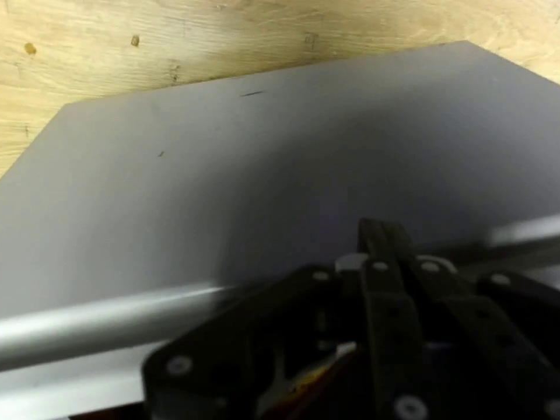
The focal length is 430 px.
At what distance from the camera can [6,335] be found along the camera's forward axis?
16.3 centimetres

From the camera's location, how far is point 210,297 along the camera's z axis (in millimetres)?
165

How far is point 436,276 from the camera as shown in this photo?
12.2cm

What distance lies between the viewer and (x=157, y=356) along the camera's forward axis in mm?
91

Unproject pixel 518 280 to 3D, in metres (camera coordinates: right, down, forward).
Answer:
(0.067, 0.020, 0.118)

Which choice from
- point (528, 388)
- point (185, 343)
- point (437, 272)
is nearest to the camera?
point (528, 388)

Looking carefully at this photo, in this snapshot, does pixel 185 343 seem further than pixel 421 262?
No

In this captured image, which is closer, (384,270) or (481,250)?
(384,270)

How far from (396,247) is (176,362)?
0.083m

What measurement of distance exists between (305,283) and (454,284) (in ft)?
0.137

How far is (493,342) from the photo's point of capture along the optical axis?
8.8 cm

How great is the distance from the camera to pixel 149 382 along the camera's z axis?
0.083 m

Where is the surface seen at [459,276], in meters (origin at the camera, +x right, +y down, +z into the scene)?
(0.053, 0.019, 0.124)

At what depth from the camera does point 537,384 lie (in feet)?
0.243

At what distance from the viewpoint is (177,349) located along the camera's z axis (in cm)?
9.2

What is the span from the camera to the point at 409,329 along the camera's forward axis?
3.64 inches

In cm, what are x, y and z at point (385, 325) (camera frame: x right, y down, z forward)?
(2.3, 2.5, 9.4)

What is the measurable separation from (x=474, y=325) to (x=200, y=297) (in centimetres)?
10.3

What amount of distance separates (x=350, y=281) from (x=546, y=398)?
0.204 feet

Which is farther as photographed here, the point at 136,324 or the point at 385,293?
the point at 136,324

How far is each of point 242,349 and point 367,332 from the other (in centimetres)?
2.8

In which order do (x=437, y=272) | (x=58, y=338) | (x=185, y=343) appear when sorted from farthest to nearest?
(x=58, y=338)
(x=437, y=272)
(x=185, y=343)
